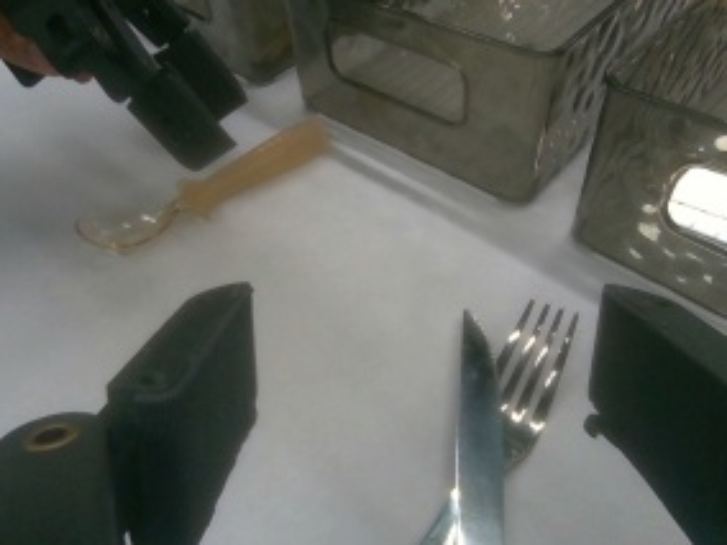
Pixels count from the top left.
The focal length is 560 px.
(1) depth of the point at (241, 387)
Solution: Roughly 9.0 centimetres
(2) depth of the point at (485, 520)
Solution: Roughly 16.4 centimetres
(3) depth of the point at (702, 492)
Solution: Roughly 7.3 centimetres
(4) depth of the point at (211, 200)
Solution: Roughly 27.3 centimetres
